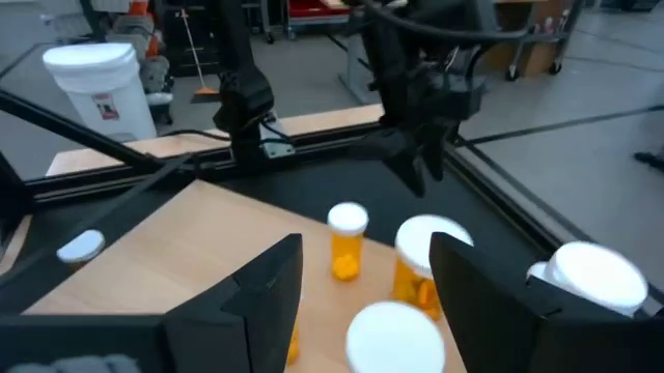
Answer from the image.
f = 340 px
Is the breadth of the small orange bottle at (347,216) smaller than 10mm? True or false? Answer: False.
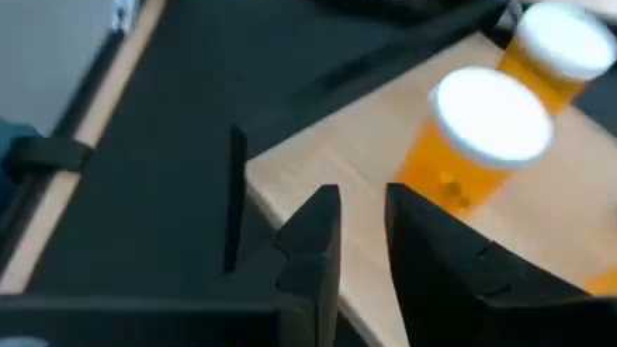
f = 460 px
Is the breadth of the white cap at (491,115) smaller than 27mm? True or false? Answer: False.
